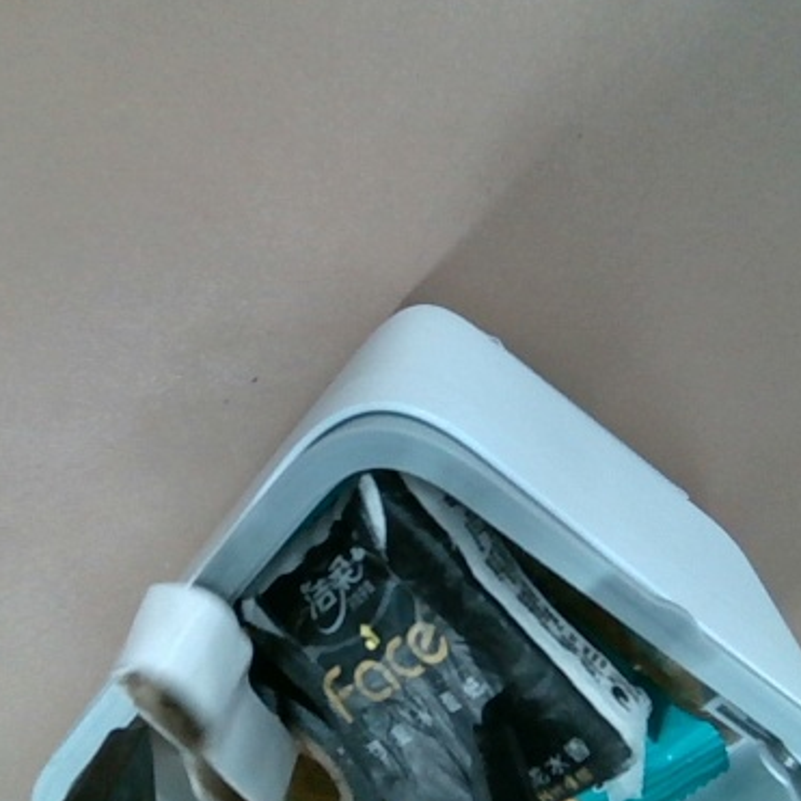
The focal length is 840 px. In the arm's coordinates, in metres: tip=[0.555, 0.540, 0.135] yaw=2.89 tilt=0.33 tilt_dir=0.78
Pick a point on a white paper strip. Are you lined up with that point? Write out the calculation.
White paper strip: at (195, 681)
Going straight down, the gripper lands at: (323, 720)
Offset right in the image ≈ -0.018 m
Offset up in the image ≈ 0.024 m
Image right, in the arm's axes = (cos(yaw), sin(yaw)) = (cos(2.89), sin(2.89)) = (-0.969, 0.249)
Image up, in the arm's axes = (-sin(yaw), cos(yaw)) = (-0.249, -0.969)
Move = offset right × image right + offset up × image up = -0.018 × (-0.969, 0.249) + 0.024 × (-0.249, -0.969) = (0.011, -0.028) m
Target = tip + move = (0.555, 0.540) + (0.011, -0.028) = (0.566, 0.512) m
Length of the move = √(0.011² + (-0.028)²) = 0.030 m
Lined up (within 0.02 m)? 0.030 ≥ 0.02, so no
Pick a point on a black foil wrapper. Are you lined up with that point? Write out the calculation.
Black foil wrapper: at (415, 681)
Going straight down, the gripper lands at: (323, 720)
Offset right in the image ≈ 0.019 m
Offset up in the image ≈ 0.013 m
Image right, in the arm's axes = (cos(yaw), sin(yaw)) = (cos(2.89), sin(2.89)) = (-0.969, 0.249)
Image up, in the arm's axes = (-sin(yaw), cos(yaw)) = (-0.249, -0.969)
Move = offset right × image right + offset up × image up = 0.019 × (-0.969, 0.249) + 0.013 × (-0.249, -0.969) = (-0.022, -0.008) m
Target = tip + move = (0.555, 0.540) + (-0.022, -0.008) = (0.533, 0.532) m
Length of the move = √((-0.022)² + (-0.008)²) = 0.023 m
Lined up (within 0.02 m)? 0.023 ≥ 0.02, so no
